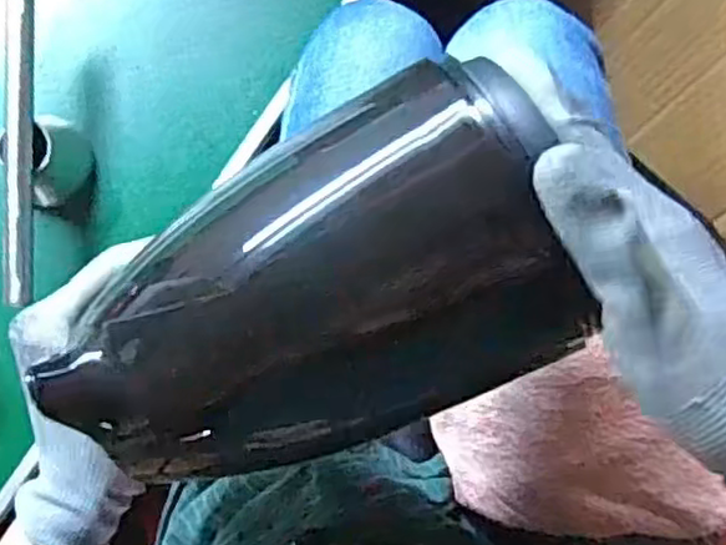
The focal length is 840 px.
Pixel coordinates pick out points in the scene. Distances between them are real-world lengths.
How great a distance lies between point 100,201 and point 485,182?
0.320 meters

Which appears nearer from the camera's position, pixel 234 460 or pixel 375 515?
pixel 234 460

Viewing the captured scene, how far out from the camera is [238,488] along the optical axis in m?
0.494

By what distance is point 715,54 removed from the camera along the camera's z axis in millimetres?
697

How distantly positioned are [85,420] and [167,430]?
35 mm

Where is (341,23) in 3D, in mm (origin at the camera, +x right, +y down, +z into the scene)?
(-14, -156, 523)

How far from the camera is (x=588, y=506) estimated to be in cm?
46.8

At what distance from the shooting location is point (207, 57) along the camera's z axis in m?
0.588

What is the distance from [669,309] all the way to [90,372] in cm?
20.8

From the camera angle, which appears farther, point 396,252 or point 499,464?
point 499,464

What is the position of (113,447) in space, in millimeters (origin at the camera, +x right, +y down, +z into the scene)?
(-101, 70, 329)

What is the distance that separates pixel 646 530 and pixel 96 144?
16.32 inches

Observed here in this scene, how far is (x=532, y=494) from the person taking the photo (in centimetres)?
48.2

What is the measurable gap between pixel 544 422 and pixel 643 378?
7.85 inches

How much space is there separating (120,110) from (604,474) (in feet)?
1.267

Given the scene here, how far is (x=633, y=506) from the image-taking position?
1.520 feet

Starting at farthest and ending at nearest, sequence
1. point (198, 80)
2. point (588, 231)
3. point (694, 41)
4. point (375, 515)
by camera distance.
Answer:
point (694, 41) → point (198, 80) → point (375, 515) → point (588, 231)

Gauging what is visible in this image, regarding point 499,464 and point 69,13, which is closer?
point 499,464

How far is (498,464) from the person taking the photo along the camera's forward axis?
499 millimetres

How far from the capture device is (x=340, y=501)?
463mm

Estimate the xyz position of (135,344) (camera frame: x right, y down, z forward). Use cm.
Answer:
(-9.2, 2.9, 32.9)

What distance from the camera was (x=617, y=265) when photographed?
10.67 inches

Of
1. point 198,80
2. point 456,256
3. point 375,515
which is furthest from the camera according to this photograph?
point 198,80
